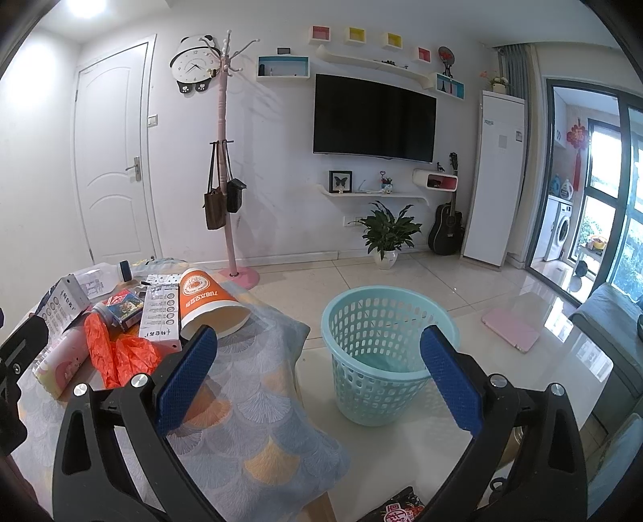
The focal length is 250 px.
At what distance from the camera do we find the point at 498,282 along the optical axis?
1.821 m

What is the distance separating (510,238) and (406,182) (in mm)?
1202

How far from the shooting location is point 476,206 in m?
1.967

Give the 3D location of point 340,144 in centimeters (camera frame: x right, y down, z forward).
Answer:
(14.6, -86.2, 168.8)

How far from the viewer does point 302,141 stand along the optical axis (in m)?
1.674

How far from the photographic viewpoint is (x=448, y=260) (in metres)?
2.207

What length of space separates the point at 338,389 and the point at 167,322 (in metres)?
0.348

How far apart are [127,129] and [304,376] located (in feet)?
6.822

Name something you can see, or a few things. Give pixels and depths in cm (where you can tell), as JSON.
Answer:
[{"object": "light-blue basket", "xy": [386, 353], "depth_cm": 58.2}, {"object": "snack wrapper", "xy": [398, 510]}, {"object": "pink coat stand", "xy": [222, 120], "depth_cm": 129.3}, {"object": "potted plant", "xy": [388, 237], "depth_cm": 179.3}, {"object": "cup", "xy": [209, 301], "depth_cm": 28.0}, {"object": "guitar", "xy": [446, 233], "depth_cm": 220.4}]

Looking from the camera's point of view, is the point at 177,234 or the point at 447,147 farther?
the point at 447,147

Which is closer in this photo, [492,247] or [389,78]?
[389,78]

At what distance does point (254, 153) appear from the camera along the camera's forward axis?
1637 mm

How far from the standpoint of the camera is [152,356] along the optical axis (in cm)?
16.9

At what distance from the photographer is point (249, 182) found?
5.642 feet

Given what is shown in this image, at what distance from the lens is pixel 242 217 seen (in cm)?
182.2

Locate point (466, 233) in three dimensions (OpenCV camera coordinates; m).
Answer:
(1.441, -0.280, 2.143)

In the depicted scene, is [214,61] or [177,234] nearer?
[214,61]

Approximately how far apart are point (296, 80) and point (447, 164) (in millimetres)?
1538
